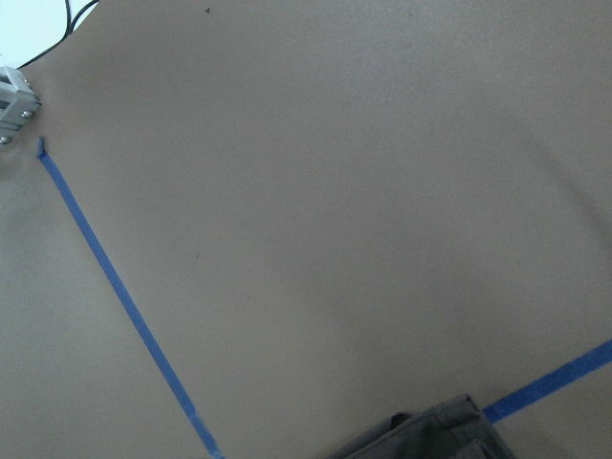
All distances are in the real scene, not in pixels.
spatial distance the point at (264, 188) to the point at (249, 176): 1.5 centimetres
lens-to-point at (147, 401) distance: 33.8 centimetres
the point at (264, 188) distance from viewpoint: 30.2 centimetres
